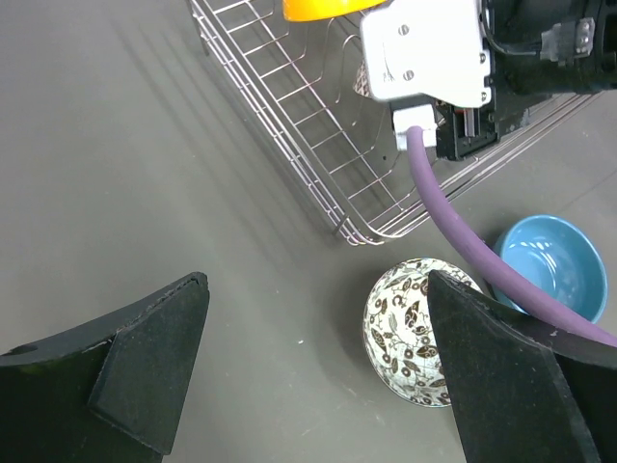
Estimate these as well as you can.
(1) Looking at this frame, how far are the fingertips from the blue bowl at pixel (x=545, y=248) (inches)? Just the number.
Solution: 13.6
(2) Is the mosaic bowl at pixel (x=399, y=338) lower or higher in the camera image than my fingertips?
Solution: lower
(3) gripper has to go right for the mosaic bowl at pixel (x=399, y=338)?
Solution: yep
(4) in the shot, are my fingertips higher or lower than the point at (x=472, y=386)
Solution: higher
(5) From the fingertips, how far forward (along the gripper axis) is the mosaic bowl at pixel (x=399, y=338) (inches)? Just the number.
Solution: 2.6
